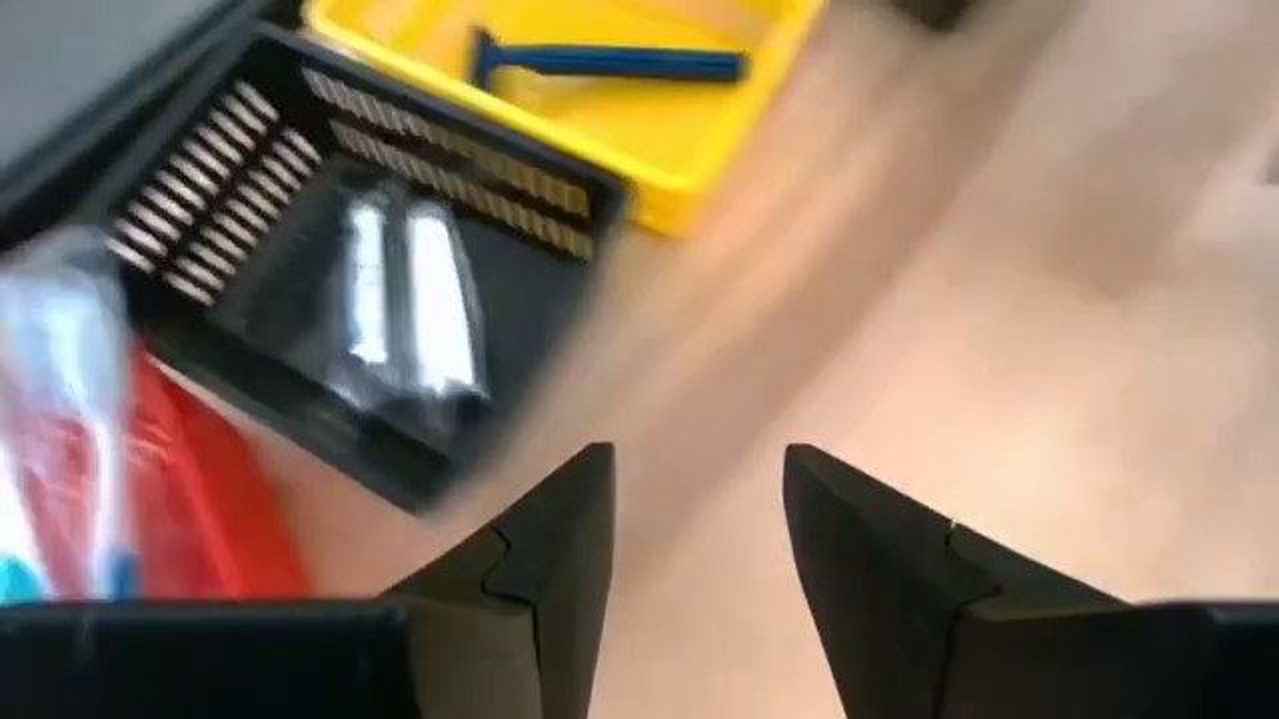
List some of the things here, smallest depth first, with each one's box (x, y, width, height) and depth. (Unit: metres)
- red plastic bin: [26, 352, 284, 247]; 0.165 m
- clear plastic-wrapped item: [0, 228, 142, 373]; 0.166 m
- clear plastic-wrapped item: [328, 184, 160, 255]; 0.227 m
- black plastic basket: [82, 24, 544, 483]; 0.233 m
- blue razor: [470, 28, 277, 62]; 0.253 m

